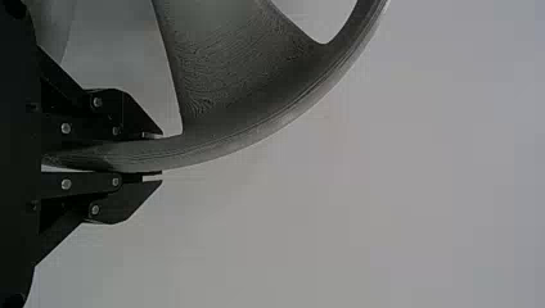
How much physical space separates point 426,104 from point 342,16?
0.349 ft

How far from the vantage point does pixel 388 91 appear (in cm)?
24.1

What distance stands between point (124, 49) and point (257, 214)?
18.1cm

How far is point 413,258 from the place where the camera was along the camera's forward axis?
9.64 inches

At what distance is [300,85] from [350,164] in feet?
0.44

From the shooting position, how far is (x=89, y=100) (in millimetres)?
111

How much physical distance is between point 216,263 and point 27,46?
0.20 m

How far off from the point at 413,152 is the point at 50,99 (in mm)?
250

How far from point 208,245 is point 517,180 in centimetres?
28.0

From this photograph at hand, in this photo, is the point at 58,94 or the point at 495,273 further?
the point at 495,273

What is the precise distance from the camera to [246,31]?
0.14 m

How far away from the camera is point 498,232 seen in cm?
24.7

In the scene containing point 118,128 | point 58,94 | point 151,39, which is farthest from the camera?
point 151,39

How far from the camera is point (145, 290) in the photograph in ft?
0.77

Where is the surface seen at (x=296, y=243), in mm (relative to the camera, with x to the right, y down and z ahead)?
(19, 75, 240)

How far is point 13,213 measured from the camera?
73mm

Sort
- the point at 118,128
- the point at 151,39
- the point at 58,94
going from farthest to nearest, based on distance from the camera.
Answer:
the point at 151,39 > the point at 118,128 > the point at 58,94

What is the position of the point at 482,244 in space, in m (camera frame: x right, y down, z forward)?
(0.188, 0.079, 0.247)

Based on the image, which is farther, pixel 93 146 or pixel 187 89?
pixel 187 89

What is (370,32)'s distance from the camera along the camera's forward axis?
13.1 centimetres

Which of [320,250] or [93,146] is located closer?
[93,146]

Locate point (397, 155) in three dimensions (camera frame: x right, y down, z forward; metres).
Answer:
(0.109, -0.001, 0.242)

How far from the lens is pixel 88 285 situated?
234mm
